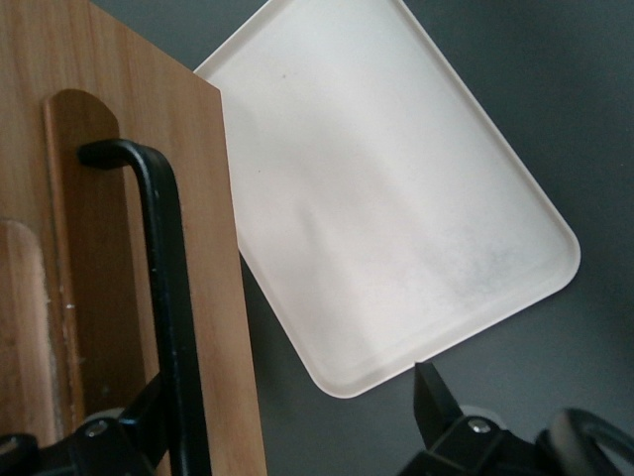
Operator: What is the depth value of the surface at (222, 354) in cm?
Robot: 20.3 cm
Operator: What is the depth value of the surface at (518, 208) in cm?
Robot: 32.8 cm
Operator: What is the depth value of the surface at (300, 410) in cm?
Robot: 39.8 cm
Operator: What is the depth value of the surface at (112, 278) in cm?
Robot: 14.7 cm
Operator: What is the depth value of the surface at (395, 169) in cm?
Robot: 36.2 cm
Operator: What is the depth value of the surface at (190, 334) in cm?
Robot: 13.1 cm
Operator: how far away is the surface at (603, 145) from the camera in this shot
I need it in cm.
Robot: 30.8 cm
